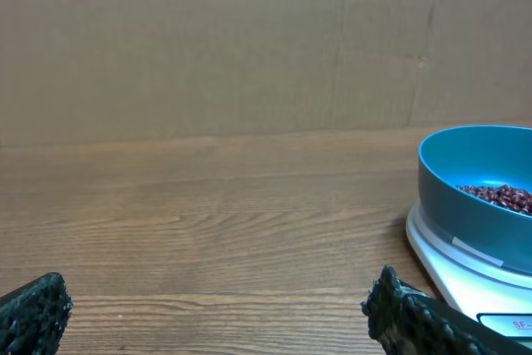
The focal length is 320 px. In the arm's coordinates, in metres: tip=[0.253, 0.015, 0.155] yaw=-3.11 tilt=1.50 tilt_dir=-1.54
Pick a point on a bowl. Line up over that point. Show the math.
Bowl: pixel (471, 201)
Spot straight below the gripper: below the picture
Error right in the picture ~ 0.175 m
Error up in the picture ~ 0.127 m
Picture right, in the arm's axes = (cos(yaw), sin(yaw)) = (cos(-3.11), sin(-3.11)) = (-1.000, -0.032)
Picture up, in the arm's axes = (-sin(yaw), cos(yaw)) = (0.032, -1.000)
Move = error right * picture right + error up * picture up = 0.175 * (-1.000, -0.032) + 0.127 * (0.032, -1.000) = (-0.171, -0.133) m
Goal = tip + move = (0.253, 0.015) + (-0.171, -0.133) = (0.082, -0.118) m
Distance to move = sqrt((-0.171)**2 + (-0.133)**2) = 0.217 m
Lined up before moving (within 0.02 m)? 0.217 >= 0.02, so no
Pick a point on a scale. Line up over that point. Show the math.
Scale: pixel (446, 258)
Spot straight below the gripper: below the picture
Error right in the picture ~ 0.188 m
Error up in the picture ~ 0.141 m
Picture right, in the arm's axes = (cos(yaw), sin(yaw)) = (cos(-3.11), sin(-3.11)) = (-1.000, -0.032)
Picture up, in the arm's axes = (-sin(yaw), cos(yaw)) = (0.032, -1.000)
Move = error right * picture right + error up * picture up = 0.188 * (-1.000, -0.032) + 0.141 * (0.032, -1.000) = (-0.183, -0.147) m
Goal = tip + move = (0.253, 0.015) + (-0.183, -0.147) = (0.070, -0.132) m
Distance to move = sqrt((-0.183)**2 + (-0.147)**2) = 0.235 m
Lined up before moving (within 0.02 m)? 0.235 >= 0.02, so no
